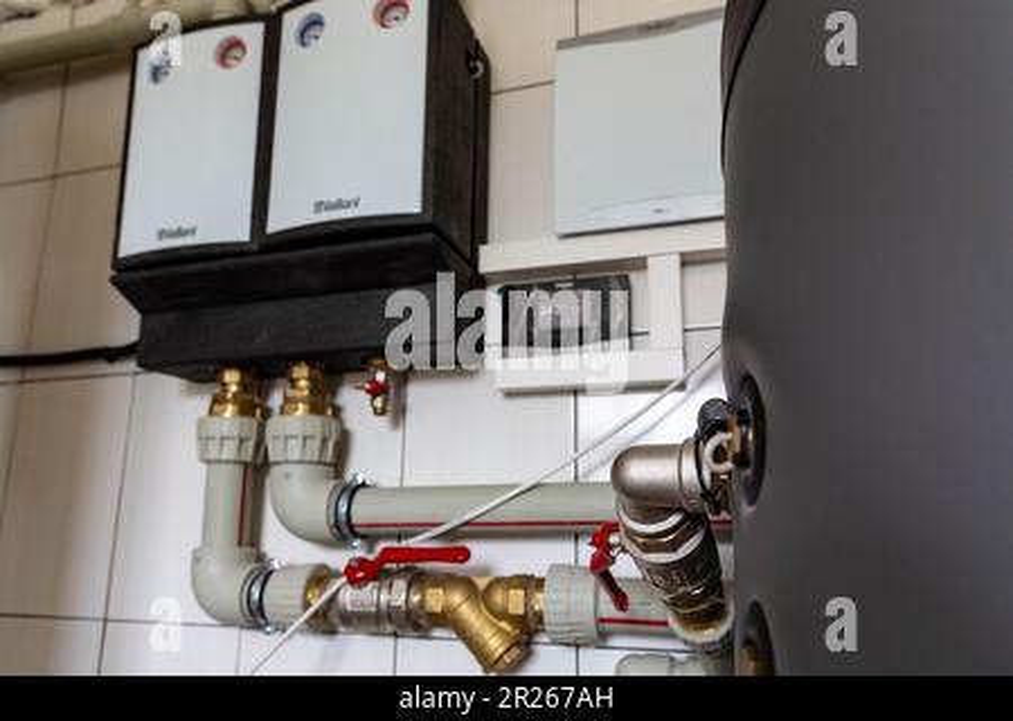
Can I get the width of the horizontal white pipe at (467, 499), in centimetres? About 5.6 cm, judging by the image.
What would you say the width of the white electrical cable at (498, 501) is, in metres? roughly 0.008 m
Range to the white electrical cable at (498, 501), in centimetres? I'd estimate 131.4 cm.
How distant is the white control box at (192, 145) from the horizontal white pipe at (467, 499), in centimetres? ~60.7 cm
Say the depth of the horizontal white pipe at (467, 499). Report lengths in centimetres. Maybe 132.8 cm.
